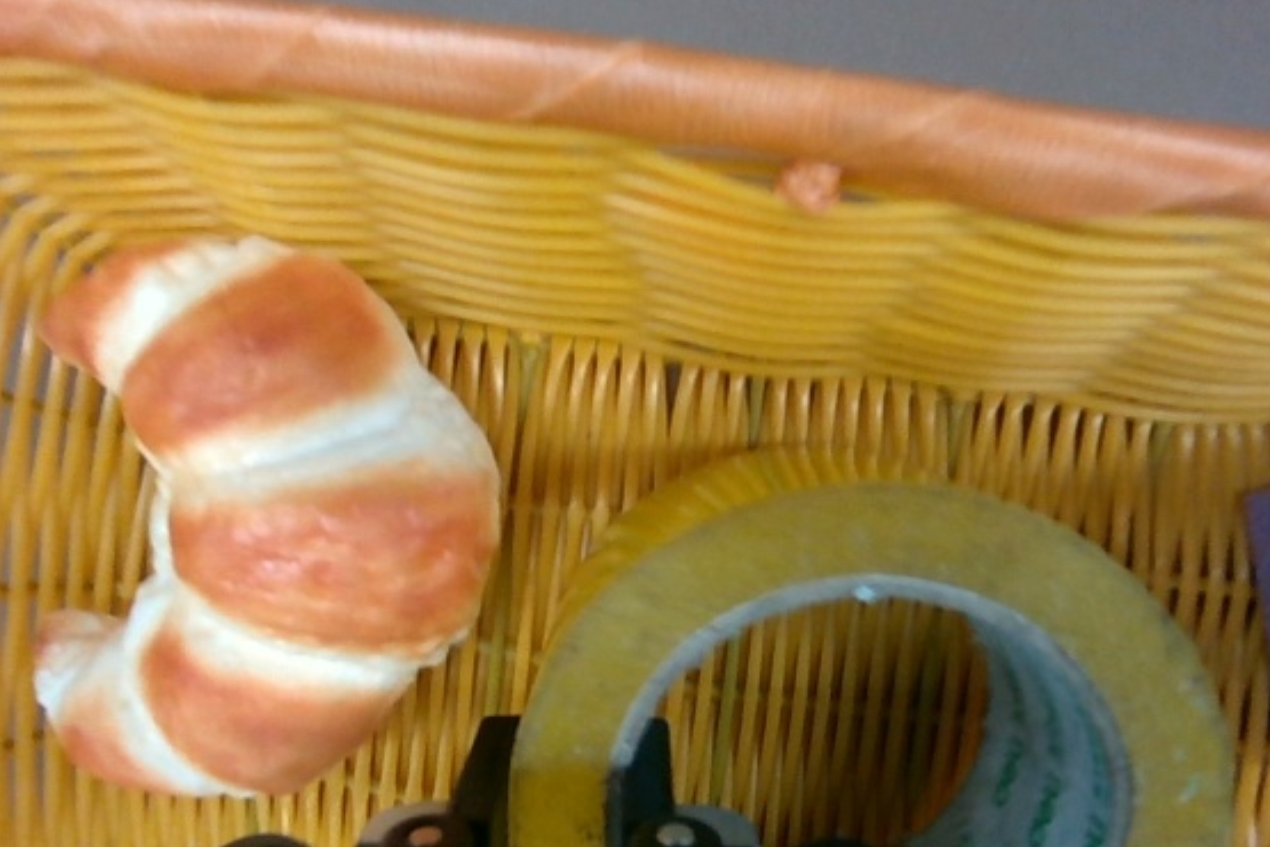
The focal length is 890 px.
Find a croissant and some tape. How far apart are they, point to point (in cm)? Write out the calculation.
Croissant: pixel (266, 518), depth ≈ 13.5 cm
Tape: pixel (872, 713), depth ≈ 18.9 cm
Gap across the image ≈ 11.6 cm
Depth gap = 18.9 − 13.5 = 5.4 cm
Total distance = √(gap across the image² + depth gap²) = √(11.6² + 5.4²) = 12.8 cm
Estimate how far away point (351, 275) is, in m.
0.152
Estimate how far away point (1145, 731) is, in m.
0.128
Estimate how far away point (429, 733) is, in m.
0.190
